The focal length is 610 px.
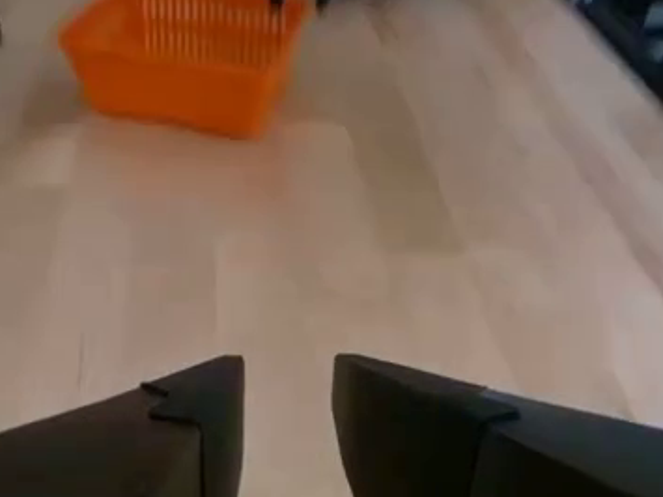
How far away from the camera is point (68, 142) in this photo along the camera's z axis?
0.384 metres

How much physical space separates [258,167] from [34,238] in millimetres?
144

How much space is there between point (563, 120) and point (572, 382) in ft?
0.728

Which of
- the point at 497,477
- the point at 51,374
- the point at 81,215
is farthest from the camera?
the point at 81,215

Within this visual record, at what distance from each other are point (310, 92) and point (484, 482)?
41.7 cm

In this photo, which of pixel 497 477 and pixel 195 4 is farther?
pixel 195 4

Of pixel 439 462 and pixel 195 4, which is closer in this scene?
pixel 439 462

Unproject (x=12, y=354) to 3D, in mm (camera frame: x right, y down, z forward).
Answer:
(-153, 50, 268)

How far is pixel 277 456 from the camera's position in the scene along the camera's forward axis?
254 millimetres

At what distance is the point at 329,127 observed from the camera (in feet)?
1.391

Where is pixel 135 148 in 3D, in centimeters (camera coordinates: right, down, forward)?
(-12.9, -6.6, 38.7)

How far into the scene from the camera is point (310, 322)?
0.307 m

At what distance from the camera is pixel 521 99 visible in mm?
473

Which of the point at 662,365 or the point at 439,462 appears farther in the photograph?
the point at 662,365

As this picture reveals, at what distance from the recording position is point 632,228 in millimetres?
385

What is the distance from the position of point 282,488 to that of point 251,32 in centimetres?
34.1

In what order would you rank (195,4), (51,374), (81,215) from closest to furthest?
(51,374)
(81,215)
(195,4)

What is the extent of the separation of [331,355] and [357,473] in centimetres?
20.1

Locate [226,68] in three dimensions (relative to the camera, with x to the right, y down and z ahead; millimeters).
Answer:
(-65, -111, 375)

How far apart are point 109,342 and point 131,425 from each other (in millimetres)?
241

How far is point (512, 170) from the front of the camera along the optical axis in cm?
41.2

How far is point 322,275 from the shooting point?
1.080 feet

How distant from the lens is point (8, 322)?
0.281 m
